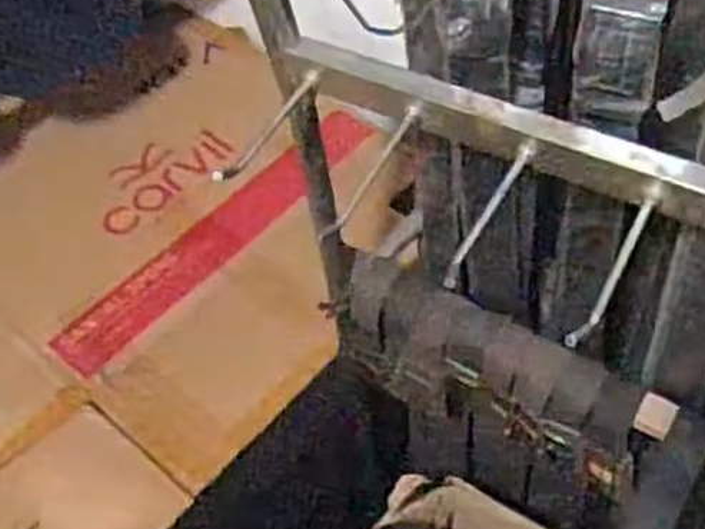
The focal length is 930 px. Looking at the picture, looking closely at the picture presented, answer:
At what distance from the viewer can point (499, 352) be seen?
733 mm

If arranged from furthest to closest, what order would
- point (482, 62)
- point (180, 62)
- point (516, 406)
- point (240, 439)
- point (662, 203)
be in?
point (180, 62) > point (240, 439) > point (516, 406) > point (482, 62) > point (662, 203)

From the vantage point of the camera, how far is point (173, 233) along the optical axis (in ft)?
3.799

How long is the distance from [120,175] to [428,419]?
0.551 meters

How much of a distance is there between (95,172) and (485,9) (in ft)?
3.016

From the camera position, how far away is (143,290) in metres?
1.082

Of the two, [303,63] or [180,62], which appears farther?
[180,62]

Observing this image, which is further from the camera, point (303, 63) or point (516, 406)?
point (516, 406)

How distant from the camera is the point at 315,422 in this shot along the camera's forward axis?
35.56 inches

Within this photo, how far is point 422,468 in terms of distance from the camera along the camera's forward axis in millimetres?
838

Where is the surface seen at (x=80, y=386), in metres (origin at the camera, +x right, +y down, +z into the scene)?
(-0.276, 0.123, 0.994)

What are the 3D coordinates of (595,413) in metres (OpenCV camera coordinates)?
(0.187, 0.114, 0.707)

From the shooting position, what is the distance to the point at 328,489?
0.865 meters

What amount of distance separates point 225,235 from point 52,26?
0.343 meters

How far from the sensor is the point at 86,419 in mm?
972

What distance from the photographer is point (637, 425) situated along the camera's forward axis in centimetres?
68.6

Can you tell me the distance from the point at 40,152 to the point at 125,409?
42.9 cm

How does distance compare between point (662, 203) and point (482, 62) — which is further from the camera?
point (482, 62)

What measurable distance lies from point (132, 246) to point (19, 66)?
0.882ft

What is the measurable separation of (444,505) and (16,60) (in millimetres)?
752

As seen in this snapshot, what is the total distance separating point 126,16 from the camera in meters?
1.220

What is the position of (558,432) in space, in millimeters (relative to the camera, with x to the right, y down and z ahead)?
(164, 132, 734)

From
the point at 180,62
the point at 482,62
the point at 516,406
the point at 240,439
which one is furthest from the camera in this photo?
the point at 180,62
